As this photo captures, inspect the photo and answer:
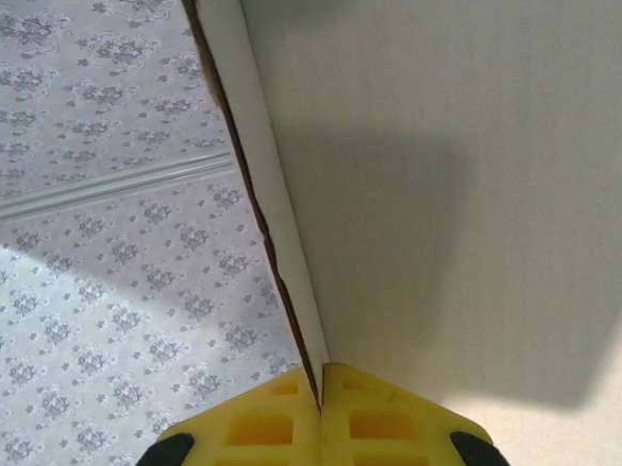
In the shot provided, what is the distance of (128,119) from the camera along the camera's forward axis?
58.7 cm

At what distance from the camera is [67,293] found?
719 millimetres

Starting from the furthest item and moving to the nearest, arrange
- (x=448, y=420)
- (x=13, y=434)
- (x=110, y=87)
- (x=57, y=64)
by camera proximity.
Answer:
(x=13, y=434) > (x=110, y=87) > (x=57, y=64) > (x=448, y=420)

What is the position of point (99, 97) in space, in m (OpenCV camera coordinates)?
(-0.273, -0.175, 0.534)

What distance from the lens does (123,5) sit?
0.411 m

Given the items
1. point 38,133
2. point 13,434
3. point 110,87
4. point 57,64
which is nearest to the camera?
point 57,64

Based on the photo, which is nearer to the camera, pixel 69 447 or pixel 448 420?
pixel 448 420

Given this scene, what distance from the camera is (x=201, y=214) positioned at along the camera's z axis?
2.304 ft

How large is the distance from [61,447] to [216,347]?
293mm

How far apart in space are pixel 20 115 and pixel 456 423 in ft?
2.140

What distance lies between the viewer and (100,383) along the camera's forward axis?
665mm

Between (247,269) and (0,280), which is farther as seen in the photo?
(0,280)

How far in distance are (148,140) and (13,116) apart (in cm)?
17.2

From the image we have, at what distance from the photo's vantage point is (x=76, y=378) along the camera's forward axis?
2.217ft

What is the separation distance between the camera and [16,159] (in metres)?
0.642

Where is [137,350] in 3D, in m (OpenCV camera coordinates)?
(-0.277, 0.189, 0.666)

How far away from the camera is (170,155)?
70.0 centimetres

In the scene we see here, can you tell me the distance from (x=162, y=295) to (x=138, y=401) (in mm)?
165

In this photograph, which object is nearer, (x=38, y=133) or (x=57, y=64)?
(x=57, y=64)

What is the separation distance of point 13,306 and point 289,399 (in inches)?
33.32

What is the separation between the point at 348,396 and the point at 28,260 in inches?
33.54

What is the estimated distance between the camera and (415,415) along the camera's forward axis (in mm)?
69

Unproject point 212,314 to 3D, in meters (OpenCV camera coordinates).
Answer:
(-0.155, 0.129, 0.655)
